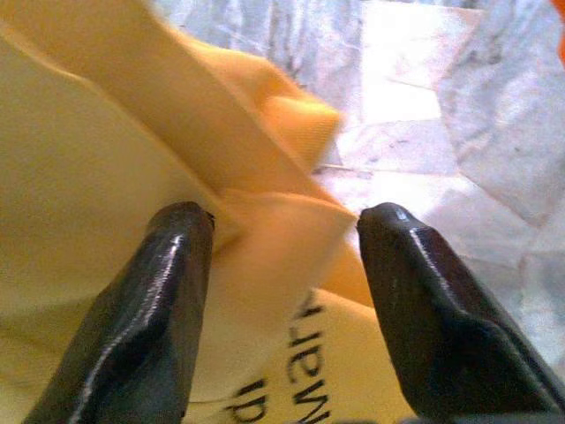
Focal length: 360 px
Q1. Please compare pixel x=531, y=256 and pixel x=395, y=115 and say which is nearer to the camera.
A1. pixel x=531, y=256

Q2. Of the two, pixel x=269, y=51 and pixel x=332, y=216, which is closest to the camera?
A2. pixel x=332, y=216

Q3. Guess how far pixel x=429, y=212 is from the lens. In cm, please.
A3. 71.3

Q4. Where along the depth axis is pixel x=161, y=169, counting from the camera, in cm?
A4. 9.2

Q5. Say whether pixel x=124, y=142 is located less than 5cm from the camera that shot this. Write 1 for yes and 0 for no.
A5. 0

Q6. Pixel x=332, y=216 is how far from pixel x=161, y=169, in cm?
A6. 4.8

